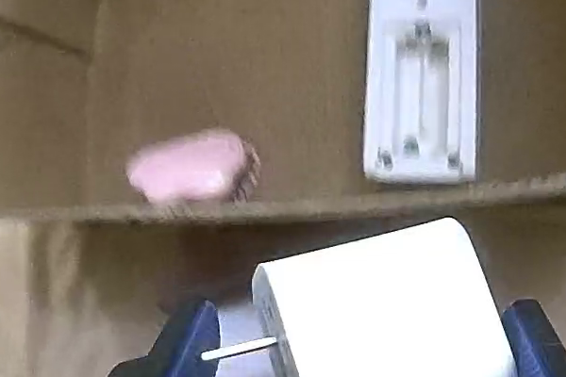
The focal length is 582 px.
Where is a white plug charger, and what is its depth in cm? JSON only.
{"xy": [391, 345], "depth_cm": 10.0}
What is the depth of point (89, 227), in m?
0.29
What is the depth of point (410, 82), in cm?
23.3
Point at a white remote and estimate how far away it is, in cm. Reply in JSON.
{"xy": [422, 48], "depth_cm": 23.2}
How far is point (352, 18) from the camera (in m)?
0.27
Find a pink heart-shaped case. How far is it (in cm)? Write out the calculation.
Position in the image: (190, 167)
Opposite edges: (126, 175), (259, 161)
Size in the image = sqrt((259 - 126)**2 + (175 - 161)**2) = 134 px
Physical size ~ 6.3 cm
Distance = focal length * physical size / size in the image = 582 * 6.3 / 134 = 27.4 cm
